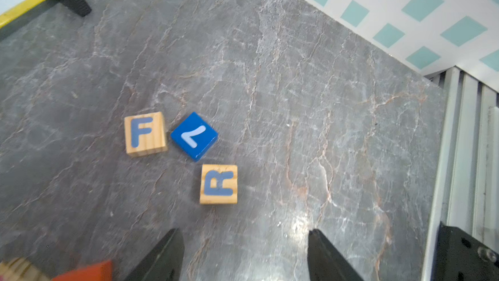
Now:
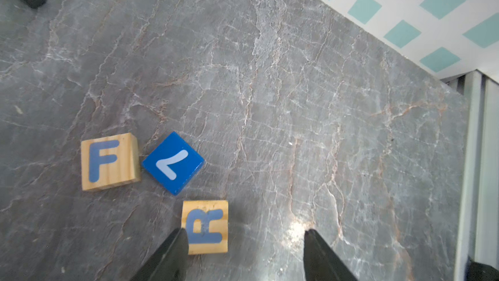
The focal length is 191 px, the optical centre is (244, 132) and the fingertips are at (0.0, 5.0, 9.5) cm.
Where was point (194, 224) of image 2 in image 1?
[211, 181]
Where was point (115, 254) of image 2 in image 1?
[150, 204]
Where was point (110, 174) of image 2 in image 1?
[147, 142]
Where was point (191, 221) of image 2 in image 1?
[208, 179]
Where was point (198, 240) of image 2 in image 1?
[214, 193]
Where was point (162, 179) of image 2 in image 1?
[186, 147]
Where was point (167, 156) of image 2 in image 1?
[190, 130]
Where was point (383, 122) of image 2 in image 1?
[368, 109]
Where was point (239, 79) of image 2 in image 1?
[245, 73]
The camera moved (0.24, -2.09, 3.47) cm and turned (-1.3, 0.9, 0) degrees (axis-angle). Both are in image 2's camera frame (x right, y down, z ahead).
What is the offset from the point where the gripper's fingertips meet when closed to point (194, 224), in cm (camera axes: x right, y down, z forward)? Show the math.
Match in image 1: (211, 181)
Lens distortion: small
With the camera's turn undone = (211, 181) rotated by (1.3, -0.9, 0) degrees = (208, 177)
Disparity in y = 177 - 224 = -47 px
Pixels from centre = 177 - 132 = 45 px
Depth = (focal length * move down - pixels from centre * move ahead) / disparity = (191 * (-2.09) - 45 * 3.47) / (-47) = (-399.19 - 156.15) / (-47) = -555.34 / (-47) = 11.8 cm
Right of the camera ≈ -3.0 cm
Down from the camera ≈ 5.3 cm
From the fingertips = (right, down, depth) - fingertips = (-3.0, 5.3, 11.8) - (0.0, 5.0, 9.5) = (-3.0, 0.3, 2.3) cm
Between the fingers? no
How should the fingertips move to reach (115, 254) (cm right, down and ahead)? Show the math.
Match in image 1: (150, 204)
Lens distortion: small
With the camera's turn undone = (150, 204) rotated by (1.3, -0.9, 0) degrees = (147, 200)
Disparity in y = 200 - 254 = -54 px
Pixels from centre = 200 - 132 = 68 px
Depth = (focal length * move down - pixels from centre * move ahead) / disparity = (191 * (-2.09) - 68 * 3.47) / (-54) = (-399.19 - 235.96) / (-54) = -635.15 / (-54) = 11.8 cm
Right of the camera ≈ -8.0 cm
Down from the camera ≈ 7.1 cm
From the fingertips = (right, down, depth) - fingertips = (-8.0, 7.1, 11.8) - (0.0, 5.0, 9.5) = (-8.0, 2.1, 2.3) cm
Between the fingers? no
